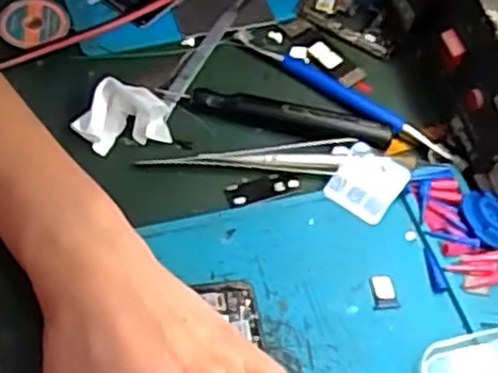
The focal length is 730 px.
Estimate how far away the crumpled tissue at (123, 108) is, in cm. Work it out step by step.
Edges: (70, 127), (169, 127)
Actual size ~ 6.0 cm
Size in pixels = 169 - 70 = 99 px
Depth = focal length * actual size / size in pixels = 730 * 6.0 / 99 = 44.2 cm
